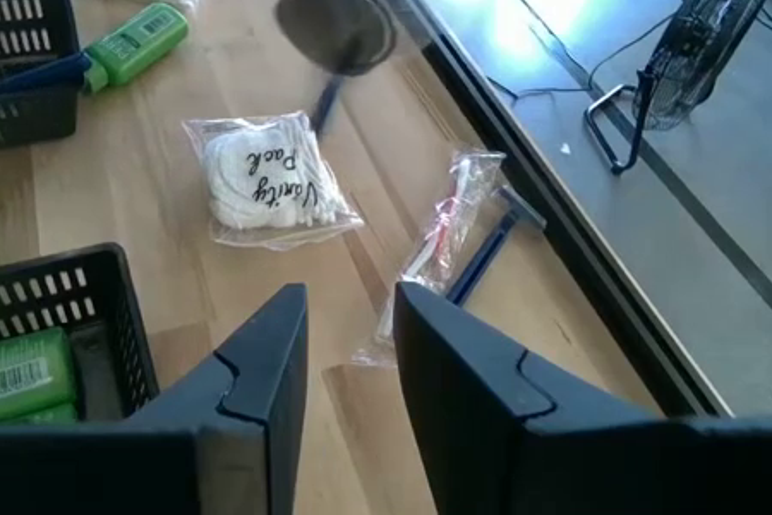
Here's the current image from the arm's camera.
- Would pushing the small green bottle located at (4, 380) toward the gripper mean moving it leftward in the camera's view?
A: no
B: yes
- A
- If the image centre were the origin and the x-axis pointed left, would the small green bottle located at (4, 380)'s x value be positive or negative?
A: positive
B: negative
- A
